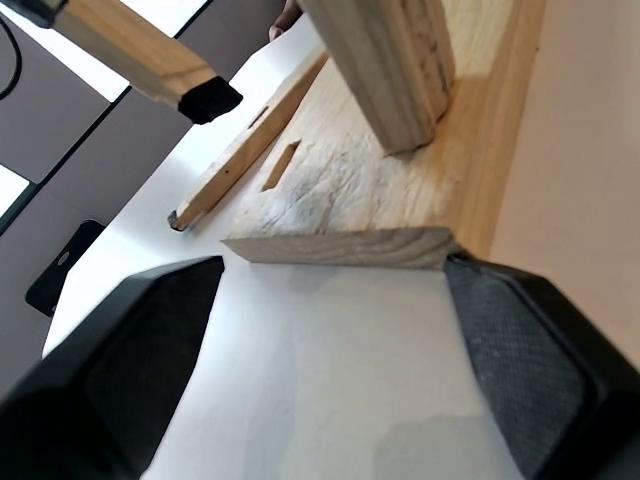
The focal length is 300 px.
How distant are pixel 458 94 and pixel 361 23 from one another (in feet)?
0.167

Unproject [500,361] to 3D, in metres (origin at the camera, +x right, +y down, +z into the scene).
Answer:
(0.039, 0.024, 0.068)

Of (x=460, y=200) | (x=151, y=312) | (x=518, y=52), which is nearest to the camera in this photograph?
(x=151, y=312)

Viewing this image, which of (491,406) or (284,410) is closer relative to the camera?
(491,406)

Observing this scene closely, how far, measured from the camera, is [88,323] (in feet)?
0.193

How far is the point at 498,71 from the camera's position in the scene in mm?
113

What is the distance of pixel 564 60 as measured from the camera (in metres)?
0.123

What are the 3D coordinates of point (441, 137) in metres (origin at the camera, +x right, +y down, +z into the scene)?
(0.041, -0.041, 0.107)

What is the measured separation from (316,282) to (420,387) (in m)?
0.064

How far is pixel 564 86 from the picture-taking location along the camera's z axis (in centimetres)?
11.6

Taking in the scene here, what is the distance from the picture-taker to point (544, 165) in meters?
0.102

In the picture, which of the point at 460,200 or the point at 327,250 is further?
the point at 327,250

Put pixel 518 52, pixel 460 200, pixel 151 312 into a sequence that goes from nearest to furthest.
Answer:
pixel 151 312 < pixel 460 200 < pixel 518 52

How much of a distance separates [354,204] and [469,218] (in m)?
0.040

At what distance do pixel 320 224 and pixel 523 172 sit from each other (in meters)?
0.074

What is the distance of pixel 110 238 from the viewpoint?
56.6cm

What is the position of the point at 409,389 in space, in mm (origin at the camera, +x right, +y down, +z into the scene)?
(23, 38, 84)

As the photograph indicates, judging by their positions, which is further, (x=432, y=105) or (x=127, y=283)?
(x=432, y=105)

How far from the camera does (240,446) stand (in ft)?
0.359

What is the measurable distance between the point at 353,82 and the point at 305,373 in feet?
0.331

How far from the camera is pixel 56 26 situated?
6.06 inches

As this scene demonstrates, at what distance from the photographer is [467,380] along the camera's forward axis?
79mm
